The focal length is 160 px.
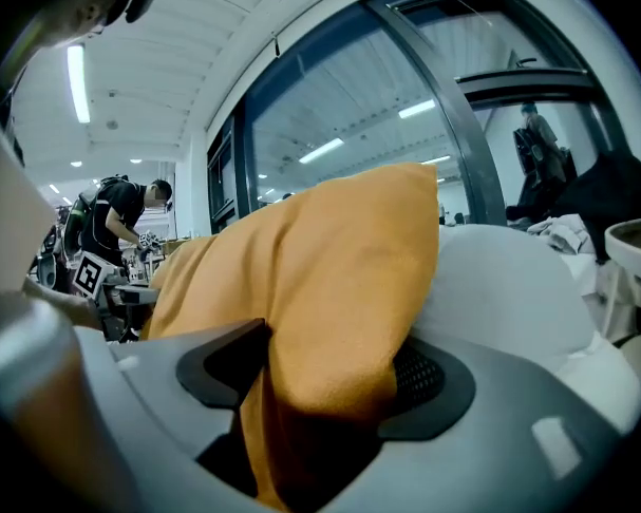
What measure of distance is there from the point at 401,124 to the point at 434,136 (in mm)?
1305

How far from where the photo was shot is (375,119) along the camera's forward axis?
2.492 meters

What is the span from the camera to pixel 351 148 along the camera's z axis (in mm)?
3643

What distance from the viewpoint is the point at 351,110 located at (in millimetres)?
2276

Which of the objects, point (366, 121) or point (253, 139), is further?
point (366, 121)

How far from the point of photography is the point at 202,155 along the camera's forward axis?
68.57 inches

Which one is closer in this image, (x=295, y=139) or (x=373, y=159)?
(x=295, y=139)

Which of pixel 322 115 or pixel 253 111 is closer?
pixel 253 111

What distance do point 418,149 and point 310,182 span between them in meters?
3.698

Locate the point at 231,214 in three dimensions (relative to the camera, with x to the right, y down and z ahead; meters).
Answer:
(-1.063, -0.492, 1.729)

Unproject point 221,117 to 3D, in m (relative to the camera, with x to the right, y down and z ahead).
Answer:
(-1.216, -1.676, 1.353)

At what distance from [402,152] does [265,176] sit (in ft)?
13.732

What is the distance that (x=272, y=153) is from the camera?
3386 millimetres

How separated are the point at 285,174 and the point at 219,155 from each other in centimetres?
341.6

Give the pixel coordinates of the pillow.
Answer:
(322,267)

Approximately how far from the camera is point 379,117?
2432 millimetres

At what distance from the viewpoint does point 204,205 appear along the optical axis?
1.833 meters

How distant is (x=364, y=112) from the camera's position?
7.673 feet
